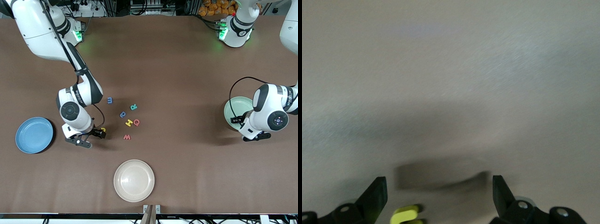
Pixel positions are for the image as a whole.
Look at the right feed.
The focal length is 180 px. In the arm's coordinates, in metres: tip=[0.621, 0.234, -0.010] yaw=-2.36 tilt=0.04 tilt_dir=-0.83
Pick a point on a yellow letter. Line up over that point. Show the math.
Yellow letter: pixel (405, 215)
Spot straight below the gripper: (440, 178)
Offset right in the picture ≈ -0.030 m
Offset up in the picture ≈ -0.027 m
Picture right, in the arm's axes = (cos(yaw), sin(yaw)) = (cos(-2.36), sin(-2.36)) = (-0.710, -0.704)
Picture up, in the arm's axes = (-sin(yaw), cos(yaw)) = (0.704, -0.710)
Move = offset right × picture right + offset up × picture up = -0.030 × (-0.710, -0.704) + (-0.027) × (0.704, -0.710) = (0.002, 0.040) m
Goal = tip + move = (0.621, 0.234) + (0.002, 0.040) = (0.623, 0.274) m
Distance to move = √(0.002² + 0.040²) = 0.040 m
Lined up before the move (within 0.02 m)? 0.040 ≥ 0.02, so no
